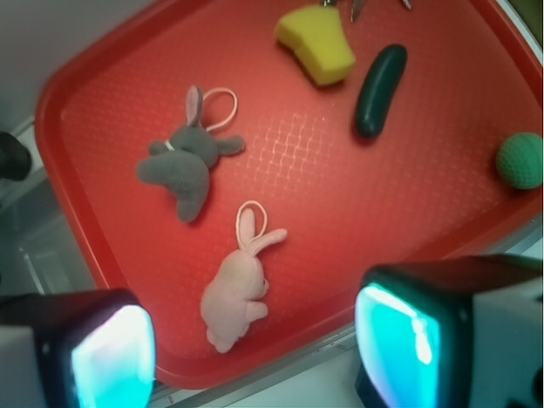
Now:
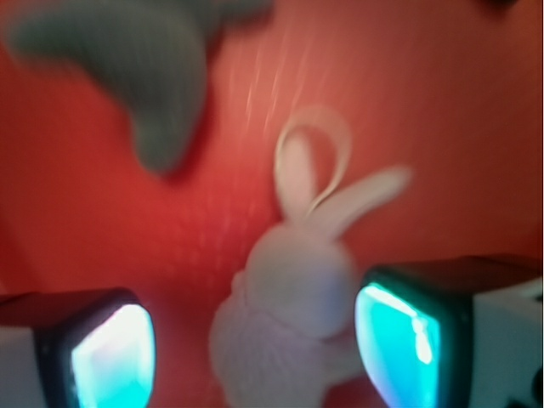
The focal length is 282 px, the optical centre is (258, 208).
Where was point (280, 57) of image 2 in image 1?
[246, 170]
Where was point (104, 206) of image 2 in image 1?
[157, 236]
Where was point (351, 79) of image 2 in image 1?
[278, 182]
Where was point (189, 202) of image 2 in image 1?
[198, 236]
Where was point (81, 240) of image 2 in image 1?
[143, 252]
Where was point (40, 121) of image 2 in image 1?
[129, 191]
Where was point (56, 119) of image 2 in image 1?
[138, 191]
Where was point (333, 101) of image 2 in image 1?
[269, 192]
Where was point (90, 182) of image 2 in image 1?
[152, 223]
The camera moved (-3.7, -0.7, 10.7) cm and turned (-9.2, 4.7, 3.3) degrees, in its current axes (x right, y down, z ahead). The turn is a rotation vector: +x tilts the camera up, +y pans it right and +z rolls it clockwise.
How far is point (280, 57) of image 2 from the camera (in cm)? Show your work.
In image 1: (246, 170)
Lens distortion: small
With the camera's turn undone = (246, 170) rotated by (9.2, -4.7, -3.3) degrees = (218, 123)
Shift in y = 123 - 57 = 66 px
Pixels from centre = 123 - 208 = -85 px
Depth = (focal length · move down - pixels from centre · move ahead) / shift = (282 · (-0.7) - (-85) · 10.7) / 66 = (-197.4 - (-909.5)) / 66 = 712.1 / 66 = 10.8 cm
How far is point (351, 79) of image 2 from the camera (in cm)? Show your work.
In image 1: (278, 182)
Lens distortion: small
With the camera's turn undone = (278, 182) rotated by (9.2, -4.7, -3.3) degrees = (252, 135)
Shift in x = 252 - 351 = -99 px
Pixels from centre = 252 - 258 = -6 px
Depth = (focal length · move right - pixels from centre · move ahead) / shift = (282 · (-3.7) - (-6) · 10.7) / (-99) = (-1043.4 - (-64.2)) / (-99) = -979.2 / (-99) = 9.9 cm
